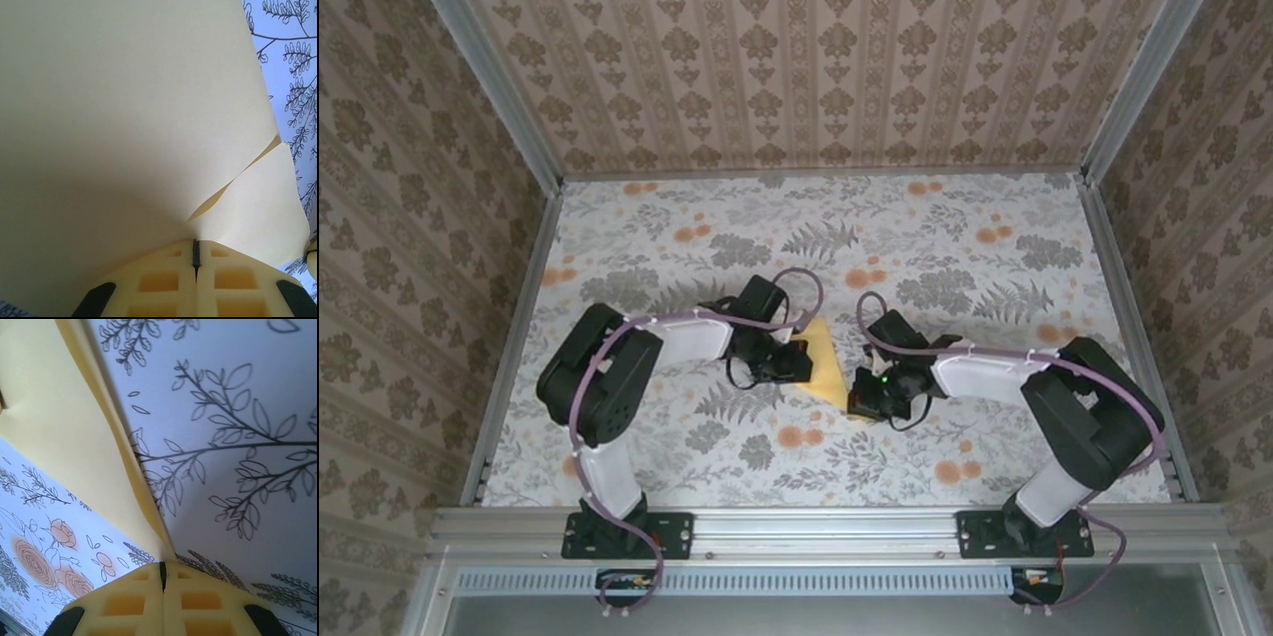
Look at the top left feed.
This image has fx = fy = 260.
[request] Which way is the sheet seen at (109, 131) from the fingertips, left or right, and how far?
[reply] left 0.023 m
